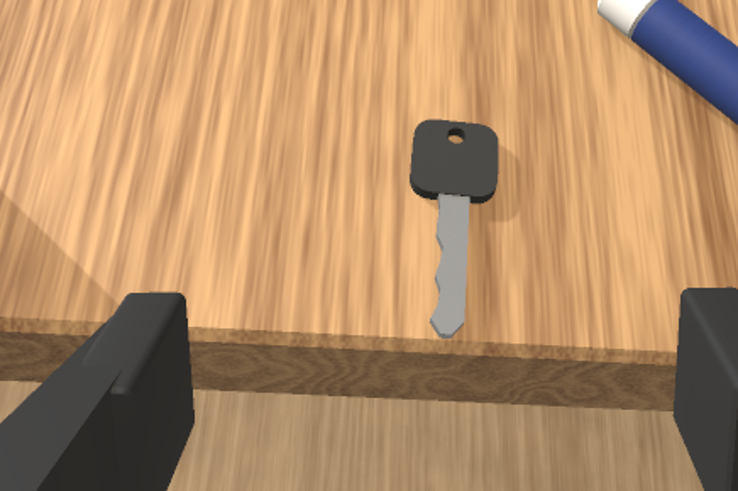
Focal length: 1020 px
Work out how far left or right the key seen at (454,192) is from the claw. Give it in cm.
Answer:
0.4 centimeters right
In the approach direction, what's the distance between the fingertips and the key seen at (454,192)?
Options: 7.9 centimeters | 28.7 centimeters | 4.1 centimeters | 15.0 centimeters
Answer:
7.9 centimeters
